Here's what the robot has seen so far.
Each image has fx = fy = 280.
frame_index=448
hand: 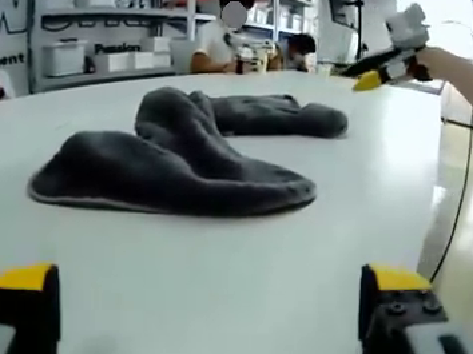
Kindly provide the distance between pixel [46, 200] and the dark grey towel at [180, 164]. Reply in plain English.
That's roughly 146mm.

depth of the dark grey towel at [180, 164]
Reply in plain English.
Roughly 258mm from the viewpoint.

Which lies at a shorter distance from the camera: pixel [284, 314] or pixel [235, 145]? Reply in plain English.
Pixel [284, 314], it seems.

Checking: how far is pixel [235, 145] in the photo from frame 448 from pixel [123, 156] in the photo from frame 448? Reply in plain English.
It's about 200mm.

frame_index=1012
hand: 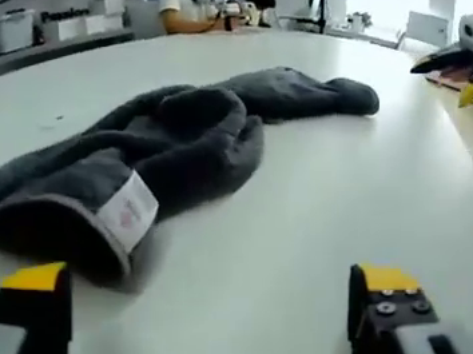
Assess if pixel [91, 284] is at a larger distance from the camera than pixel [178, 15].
no

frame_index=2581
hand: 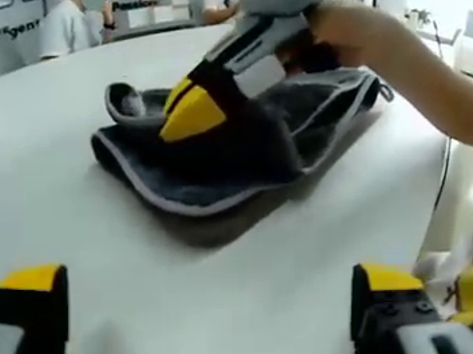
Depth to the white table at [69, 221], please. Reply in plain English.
Somewhere near 196mm.

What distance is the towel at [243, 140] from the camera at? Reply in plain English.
Approximately 210mm.

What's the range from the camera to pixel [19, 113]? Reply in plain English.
I'd say 392mm.

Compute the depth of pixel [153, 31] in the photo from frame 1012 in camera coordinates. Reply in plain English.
1538mm or so.

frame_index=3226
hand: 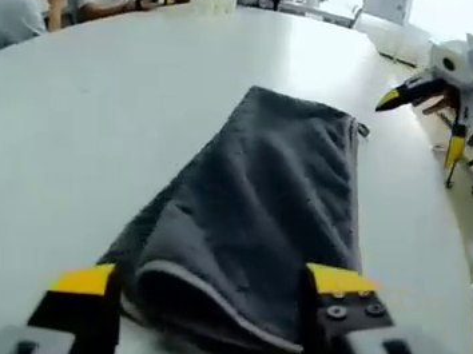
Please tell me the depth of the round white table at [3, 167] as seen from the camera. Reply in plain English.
Roughly 252mm from the viewpoint.

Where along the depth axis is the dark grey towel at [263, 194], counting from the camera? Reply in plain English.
The dark grey towel at [263, 194] sits about 238mm away.

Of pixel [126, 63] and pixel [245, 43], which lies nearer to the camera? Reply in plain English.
Going with pixel [126, 63].

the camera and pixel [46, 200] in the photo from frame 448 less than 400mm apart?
yes

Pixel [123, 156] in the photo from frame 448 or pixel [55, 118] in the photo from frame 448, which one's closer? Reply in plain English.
Pixel [123, 156] in the photo from frame 448.

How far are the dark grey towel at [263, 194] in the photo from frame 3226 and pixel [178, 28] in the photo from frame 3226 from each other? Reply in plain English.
Straight line: 824mm.

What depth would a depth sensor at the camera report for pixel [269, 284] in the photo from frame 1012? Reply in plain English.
Maybe 176mm.

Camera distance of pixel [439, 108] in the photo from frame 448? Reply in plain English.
Its depth is about 897mm.

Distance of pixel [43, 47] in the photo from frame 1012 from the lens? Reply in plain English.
The camera is 1508mm from pixel [43, 47] in the photo from frame 1012.

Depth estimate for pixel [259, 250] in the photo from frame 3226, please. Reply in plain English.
The depth is 195mm.

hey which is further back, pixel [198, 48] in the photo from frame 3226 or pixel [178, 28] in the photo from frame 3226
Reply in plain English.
The farther one is pixel [178, 28] in the photo from frame 3226.

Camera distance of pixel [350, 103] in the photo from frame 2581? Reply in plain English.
Roughly 293mm from the viewpoint.

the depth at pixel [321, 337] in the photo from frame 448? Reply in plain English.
It's 136mm away.

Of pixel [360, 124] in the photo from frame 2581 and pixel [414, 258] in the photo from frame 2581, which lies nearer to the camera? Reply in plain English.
Going with pixel [414, 258] in the photo from frame 2581.

